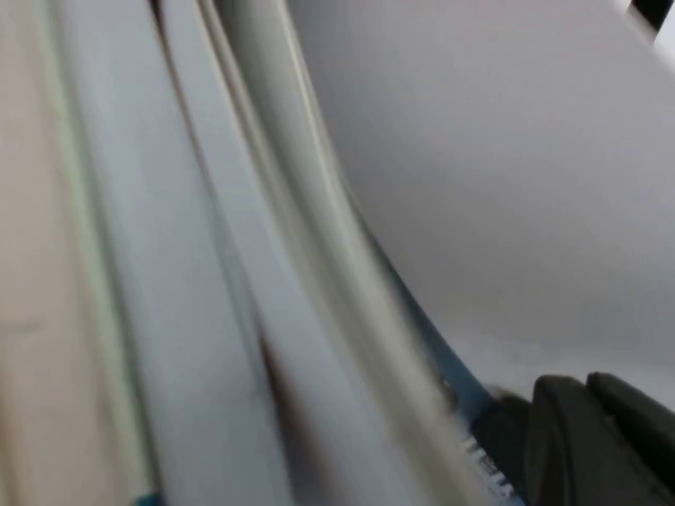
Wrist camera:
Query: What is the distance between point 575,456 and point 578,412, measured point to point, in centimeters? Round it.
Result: approx 1 centimetre
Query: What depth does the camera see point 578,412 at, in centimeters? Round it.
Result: I'd estimate 10 centimetres.
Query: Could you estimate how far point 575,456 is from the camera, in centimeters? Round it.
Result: Roughly 9 centimetres.
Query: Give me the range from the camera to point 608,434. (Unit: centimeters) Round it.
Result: Looks like 9 centimetres.
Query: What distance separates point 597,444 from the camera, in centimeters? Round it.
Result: Roughly 9 centimetres.
